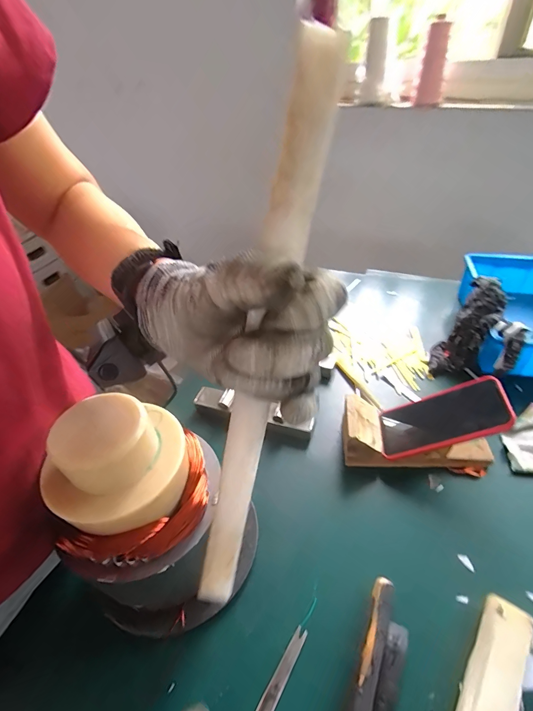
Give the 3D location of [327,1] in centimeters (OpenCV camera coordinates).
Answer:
(14.2, -79.7, 84.6)

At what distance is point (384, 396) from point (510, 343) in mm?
208

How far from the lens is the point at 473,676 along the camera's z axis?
11.77 inches

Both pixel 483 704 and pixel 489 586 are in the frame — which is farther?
pixel 489 586

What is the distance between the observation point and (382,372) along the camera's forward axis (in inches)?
24.34

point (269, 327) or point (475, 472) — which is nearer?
point (269, 327)

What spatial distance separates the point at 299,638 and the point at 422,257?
153.7cm

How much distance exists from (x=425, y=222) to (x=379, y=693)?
1.502 metres

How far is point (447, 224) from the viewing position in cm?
135.9

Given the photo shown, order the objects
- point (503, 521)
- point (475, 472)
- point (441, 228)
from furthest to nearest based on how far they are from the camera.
point (441, 228), point (475, 472), point (503, 521)

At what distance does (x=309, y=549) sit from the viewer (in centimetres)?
43.9

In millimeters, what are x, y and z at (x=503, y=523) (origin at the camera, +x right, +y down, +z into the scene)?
(301, 212, 416)

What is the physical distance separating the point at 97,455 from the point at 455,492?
43.9cm

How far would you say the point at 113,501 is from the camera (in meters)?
0.258

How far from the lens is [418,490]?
1.497 feet

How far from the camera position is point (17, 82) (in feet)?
0.791

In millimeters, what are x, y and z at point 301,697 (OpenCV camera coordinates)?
(37, 353, 338)

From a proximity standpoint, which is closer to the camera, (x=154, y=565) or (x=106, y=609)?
(x=154, y=565)

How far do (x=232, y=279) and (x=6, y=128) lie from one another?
0.690 feet

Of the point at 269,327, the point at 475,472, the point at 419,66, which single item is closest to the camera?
the point at 269,327

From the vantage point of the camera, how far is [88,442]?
0.264m

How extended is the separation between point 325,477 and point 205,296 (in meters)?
0.398

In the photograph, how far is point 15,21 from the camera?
0.234 m
